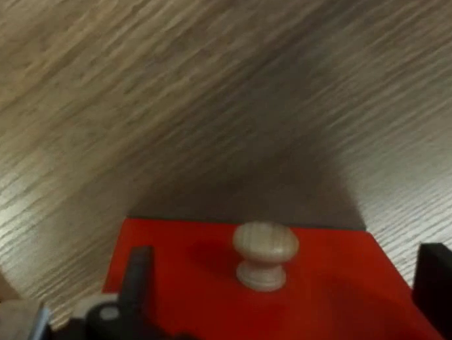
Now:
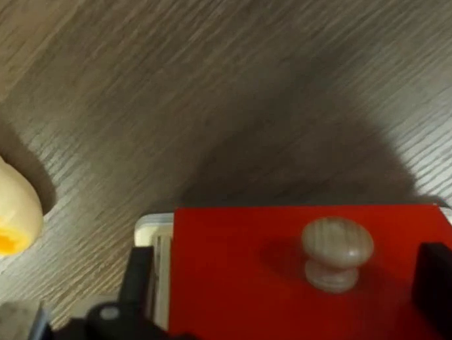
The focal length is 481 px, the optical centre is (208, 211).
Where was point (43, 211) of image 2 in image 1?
hidden
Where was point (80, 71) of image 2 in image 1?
[64, 235]
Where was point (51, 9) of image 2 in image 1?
[48, 192]
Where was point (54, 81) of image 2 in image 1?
[42, 240]
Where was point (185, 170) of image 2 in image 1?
hidden
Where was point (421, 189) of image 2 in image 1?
out of view
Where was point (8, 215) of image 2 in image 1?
out of view
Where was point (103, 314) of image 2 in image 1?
on the gripper
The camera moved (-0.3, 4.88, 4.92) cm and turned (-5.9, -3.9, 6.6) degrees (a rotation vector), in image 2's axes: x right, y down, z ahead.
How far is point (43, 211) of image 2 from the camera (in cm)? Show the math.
Match in image 1: hidden, so can't triangulate
Depth ≈ 22.6 cm
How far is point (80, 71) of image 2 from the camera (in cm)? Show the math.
Match in image 1: (64, 235)
Lens distortion: small
Corrected for the turn = (64, 235) rotated by (5.9, 3.9, -6.6) degrees = (100, 200)
Disparity in y = 200 − 71 = 129 px
Pixels from centre = 200 − 211 = -11 px
Depth = (focal length × move down − pixels from centre × move ahead) / disparity = (481 × 4.88 − (-11) × 4.92) / 129 = (2347.28 − (-54.12)) / 129 = 2401.4 / 129 = 18.6 cm
